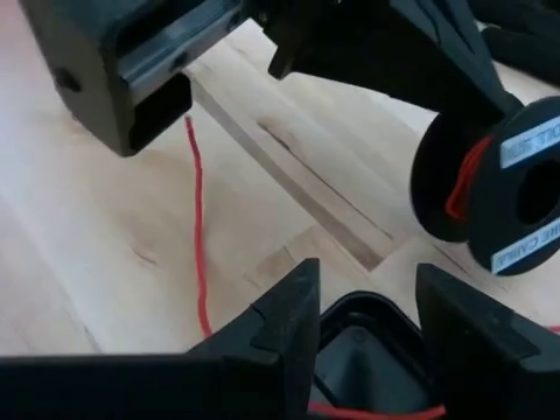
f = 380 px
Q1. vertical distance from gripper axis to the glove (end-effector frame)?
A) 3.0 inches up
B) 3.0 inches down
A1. A) 3.0 inches up

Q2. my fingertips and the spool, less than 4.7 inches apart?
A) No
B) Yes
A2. B) Yes

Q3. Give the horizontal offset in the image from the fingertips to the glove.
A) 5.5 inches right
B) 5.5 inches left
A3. A) 5.5 inches right

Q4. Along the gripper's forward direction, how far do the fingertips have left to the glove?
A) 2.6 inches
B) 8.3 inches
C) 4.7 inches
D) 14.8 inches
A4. B) 8.3 inches

